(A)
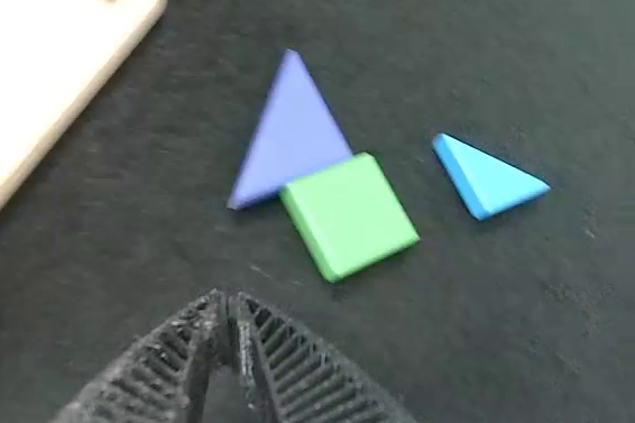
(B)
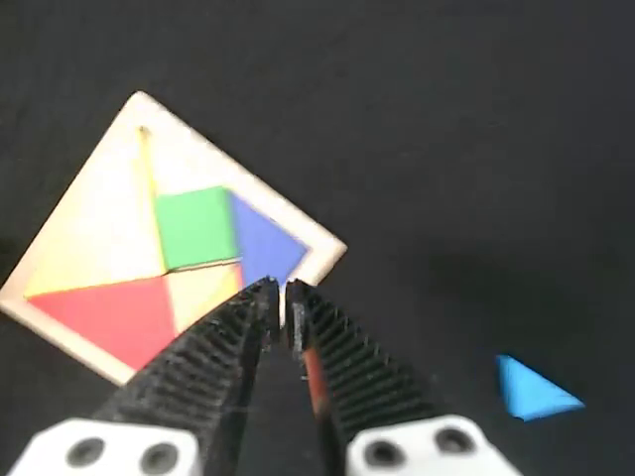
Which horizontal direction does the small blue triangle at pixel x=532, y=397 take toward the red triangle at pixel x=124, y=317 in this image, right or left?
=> left
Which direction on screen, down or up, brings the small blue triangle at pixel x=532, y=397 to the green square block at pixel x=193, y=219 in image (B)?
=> up
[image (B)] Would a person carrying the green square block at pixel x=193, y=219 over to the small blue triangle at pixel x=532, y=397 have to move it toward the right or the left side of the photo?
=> right
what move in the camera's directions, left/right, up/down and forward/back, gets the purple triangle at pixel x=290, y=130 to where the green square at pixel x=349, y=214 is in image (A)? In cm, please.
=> right 2.0; down 3.0; back 0.6
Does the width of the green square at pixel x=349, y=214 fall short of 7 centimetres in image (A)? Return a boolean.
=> True
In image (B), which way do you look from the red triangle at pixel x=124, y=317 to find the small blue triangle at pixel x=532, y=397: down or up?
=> down
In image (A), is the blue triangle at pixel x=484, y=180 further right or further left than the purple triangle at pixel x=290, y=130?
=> right
